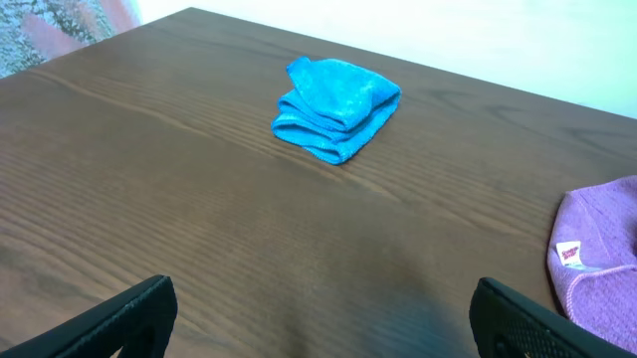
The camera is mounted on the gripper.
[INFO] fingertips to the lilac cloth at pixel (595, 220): 359 millimeters.
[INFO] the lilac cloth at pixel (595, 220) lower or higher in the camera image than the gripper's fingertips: Higher.
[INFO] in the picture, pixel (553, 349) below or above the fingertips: Below.
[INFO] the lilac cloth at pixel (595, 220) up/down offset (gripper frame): Down: 106 millimeters.
